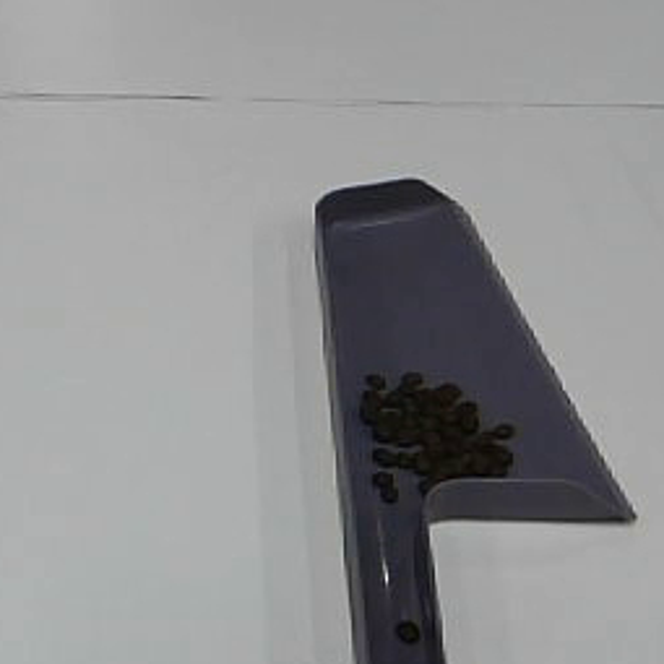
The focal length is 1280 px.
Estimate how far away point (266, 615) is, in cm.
45.6
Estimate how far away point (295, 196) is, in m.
0.625
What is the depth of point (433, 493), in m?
0.482
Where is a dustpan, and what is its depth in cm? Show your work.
Position in the image: (428, 363)
Opposite edges: (342, 514), (617, 488)
Apparent size = √((617 - 342)² + (514 - 488)²) = 276 px
Physical size ≈ 11.2 cm
Distance = focal length × physical size / apparent size = 1280 × 11.2 / 276 = 51.9 cm
